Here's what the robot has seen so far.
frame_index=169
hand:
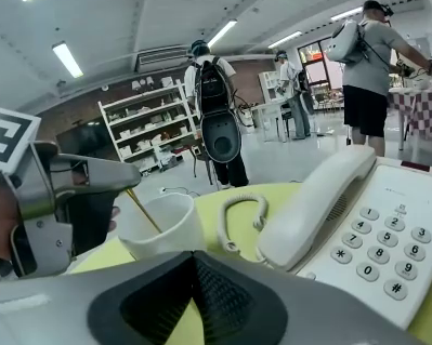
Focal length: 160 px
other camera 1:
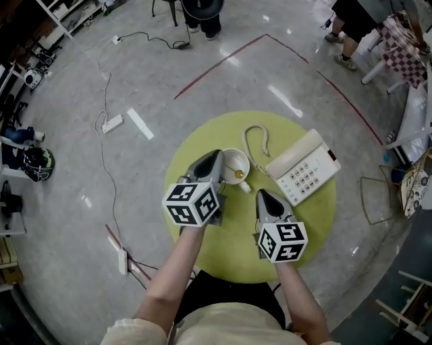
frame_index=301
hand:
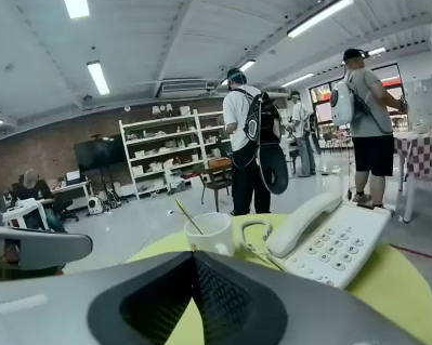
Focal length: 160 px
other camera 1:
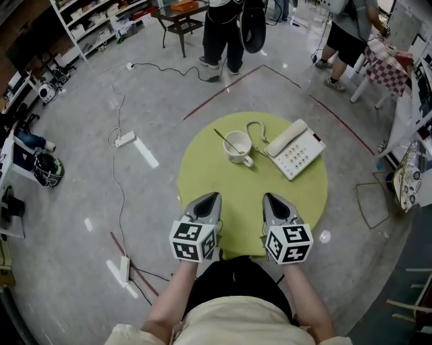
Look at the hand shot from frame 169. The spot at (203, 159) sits 2.15 m from the camera.
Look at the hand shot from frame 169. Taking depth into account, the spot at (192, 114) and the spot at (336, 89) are 4.02 m apart.
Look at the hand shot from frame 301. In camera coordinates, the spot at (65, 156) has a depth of 3.05 m.
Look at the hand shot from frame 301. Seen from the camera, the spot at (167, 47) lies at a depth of 2.22 m.
